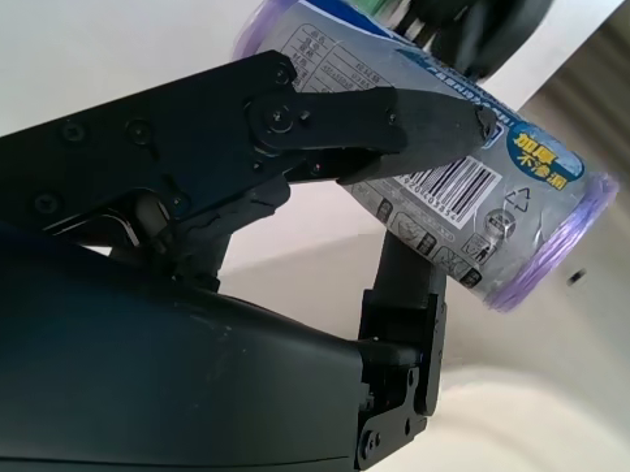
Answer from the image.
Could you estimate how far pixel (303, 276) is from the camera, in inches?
29 inches
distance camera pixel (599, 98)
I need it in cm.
206 centimetres
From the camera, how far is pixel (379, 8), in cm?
38 centimetres
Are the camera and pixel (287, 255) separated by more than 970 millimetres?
No
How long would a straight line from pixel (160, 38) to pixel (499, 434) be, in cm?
74 centimetres
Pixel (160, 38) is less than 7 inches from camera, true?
No
